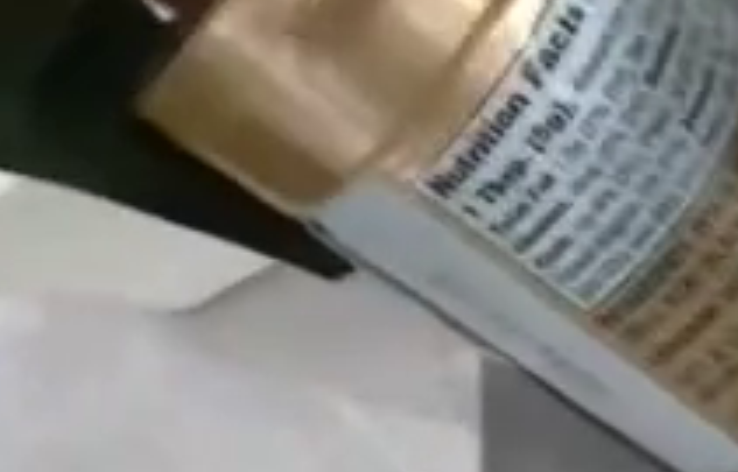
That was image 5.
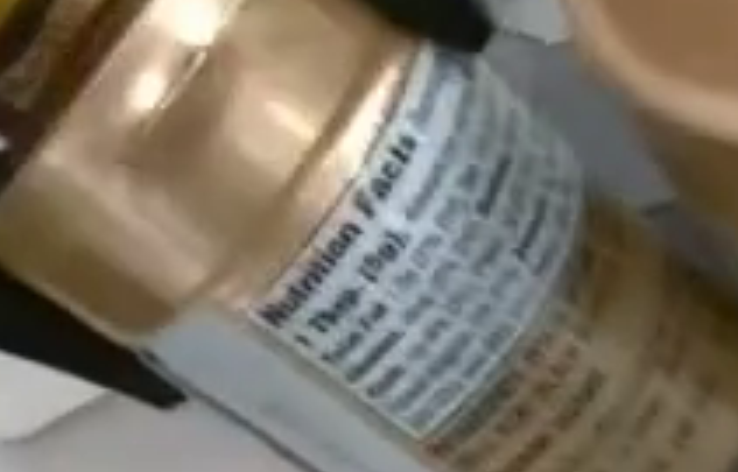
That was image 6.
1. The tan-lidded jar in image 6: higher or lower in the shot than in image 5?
lower
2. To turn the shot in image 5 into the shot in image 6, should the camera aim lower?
no
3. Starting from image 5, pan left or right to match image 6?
right
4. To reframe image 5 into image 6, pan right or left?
right
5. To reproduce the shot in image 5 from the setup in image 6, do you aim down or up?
down
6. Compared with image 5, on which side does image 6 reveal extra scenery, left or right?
right
